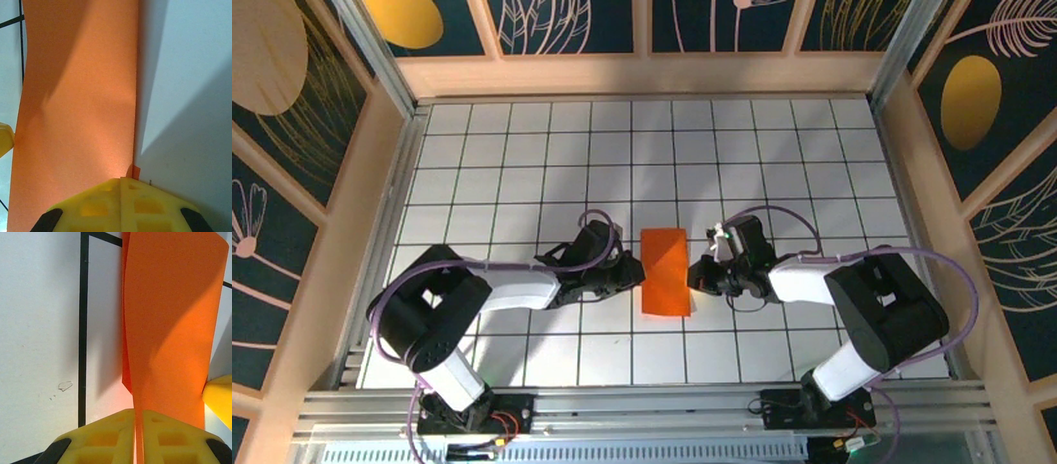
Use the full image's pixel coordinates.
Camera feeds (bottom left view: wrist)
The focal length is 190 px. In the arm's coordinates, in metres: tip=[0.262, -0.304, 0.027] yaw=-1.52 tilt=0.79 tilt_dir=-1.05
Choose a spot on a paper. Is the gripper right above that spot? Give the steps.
Paper: pixel (174, 319)
Going straight down, the gripper lands at: (116, 407)
Error right in the picture: about 0.046 m
Error up in the picture: about 0.049 m
Picture right, in the arm's axes = (cos(yaw), sin(yaw)) = (cos(-1.52), sin(-1.52)) = (0.051, -0.999)
Picture up, in the arm's axes = (-sin(yaw), cos(yaw)) = (0.999, 0.051)
Move = error right * picture right + error up * picture up = 0.046 * (0.051, -0.999) + 0.049 * (0.999, 0.051) = (0.051, -0.043) m
Goal = tip + move = (0.262, -0.304) + (0.051, -0.043) = (0.313, -0.347) m
Distance to move = sqrt(0.051^2 + (-0.043)^2) = 0.067 m
Lined up (within 0.02 m)? 0.067 >= 0.02, so no
